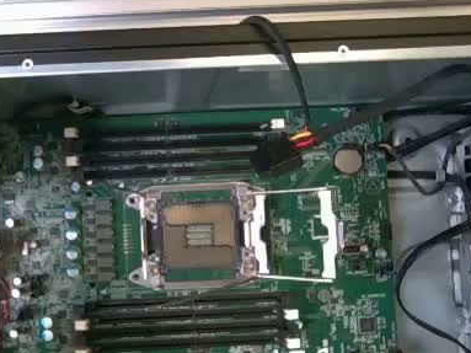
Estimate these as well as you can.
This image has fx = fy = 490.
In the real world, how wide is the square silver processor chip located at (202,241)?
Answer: 0.086 metres.
